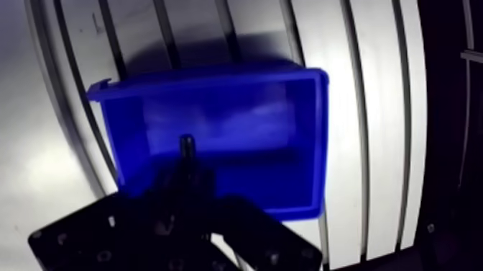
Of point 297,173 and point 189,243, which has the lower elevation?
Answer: point 297,173
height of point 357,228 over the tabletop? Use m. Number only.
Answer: 0.000
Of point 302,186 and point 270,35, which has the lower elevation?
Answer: point 270,35
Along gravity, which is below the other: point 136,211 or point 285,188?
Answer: point 285,188
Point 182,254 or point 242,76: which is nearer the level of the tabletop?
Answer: point 242,76
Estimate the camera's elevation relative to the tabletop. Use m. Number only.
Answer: 0.227
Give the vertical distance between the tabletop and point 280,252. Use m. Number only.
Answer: 0.156
